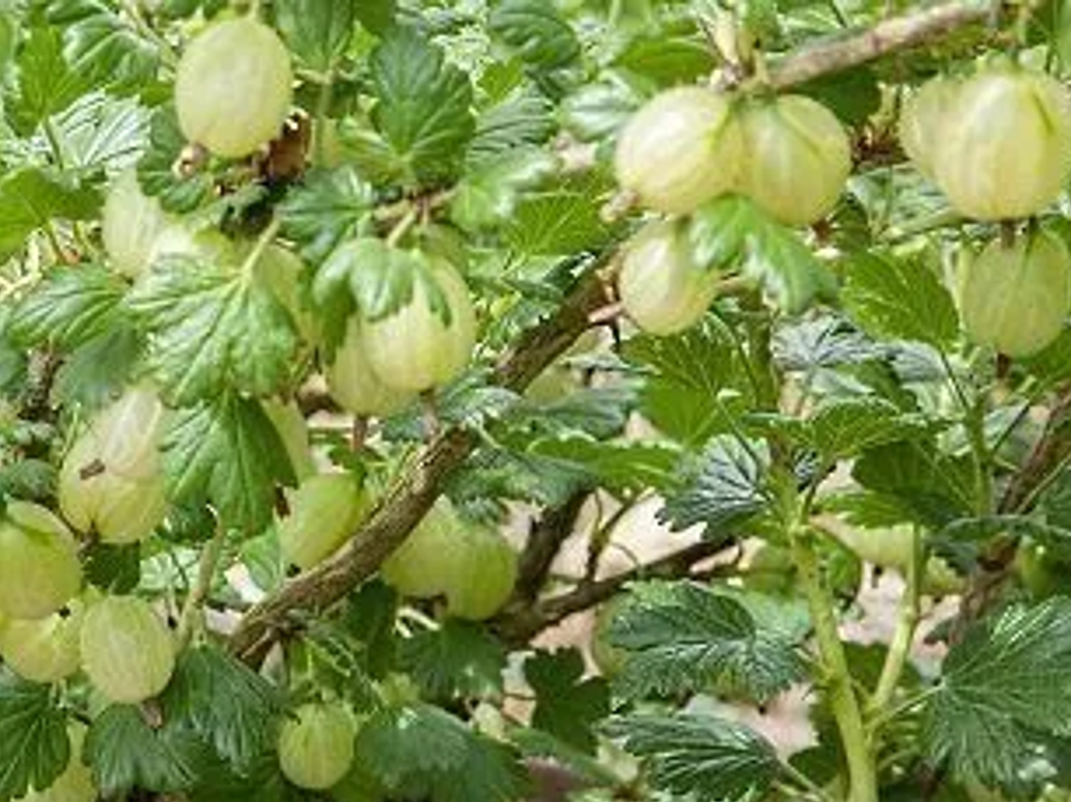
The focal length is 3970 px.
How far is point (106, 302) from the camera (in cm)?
54.8
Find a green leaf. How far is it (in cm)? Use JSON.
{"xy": [1023, 688], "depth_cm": 63.6}
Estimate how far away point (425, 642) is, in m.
0.707
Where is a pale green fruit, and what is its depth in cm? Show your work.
Position in the image: (1006, 145)
Edge pixels: (967, 215), (1044, 75)
Size in pixels = sqrt((1044 - 967)**2 + (215 - 75)**2) = 160 px
True size ~ 2.1 cm
Distance from the camera = focal length * true size / size in pixels = 3970 * 2.1 / 160 = 52.1 cm
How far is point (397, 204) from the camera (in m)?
0.528
